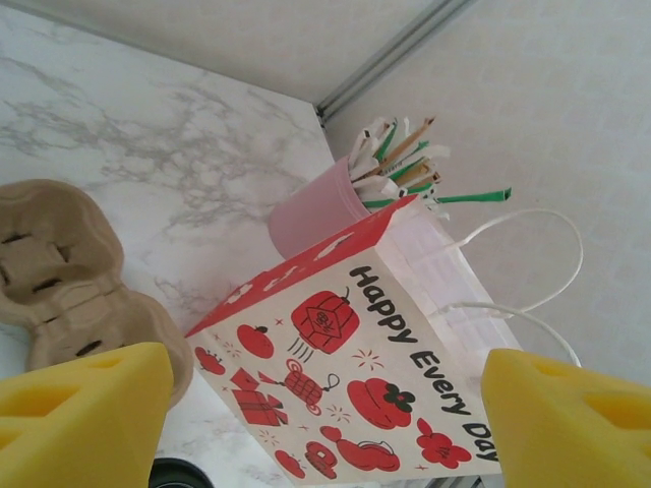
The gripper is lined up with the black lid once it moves 10.1 centimeters to the left and 18.1 centimeters down.
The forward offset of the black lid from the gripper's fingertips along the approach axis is 7.8 centimeters.
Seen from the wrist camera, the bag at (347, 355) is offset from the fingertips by 1.4 centimeters to the right.
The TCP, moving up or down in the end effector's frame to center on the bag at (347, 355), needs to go 15.4 centimeters down.
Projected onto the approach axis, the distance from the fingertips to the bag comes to 15.6 centimeters.
